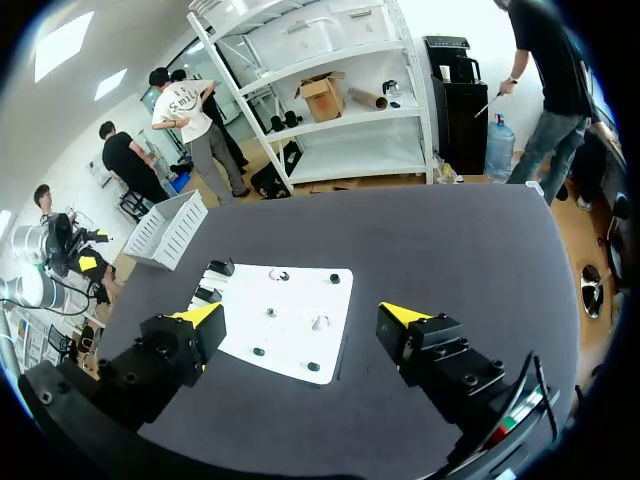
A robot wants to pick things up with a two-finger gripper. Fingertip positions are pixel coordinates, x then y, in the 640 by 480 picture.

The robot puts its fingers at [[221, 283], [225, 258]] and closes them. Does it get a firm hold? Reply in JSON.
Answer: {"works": true}

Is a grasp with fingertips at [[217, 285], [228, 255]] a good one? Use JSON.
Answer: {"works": true}

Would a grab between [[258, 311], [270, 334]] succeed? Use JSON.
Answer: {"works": false, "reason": "misses"}

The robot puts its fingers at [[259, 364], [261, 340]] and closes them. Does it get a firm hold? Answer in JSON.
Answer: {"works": true}

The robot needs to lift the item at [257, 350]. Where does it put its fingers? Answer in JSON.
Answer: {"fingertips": [[259, 363], [261, 341]]}

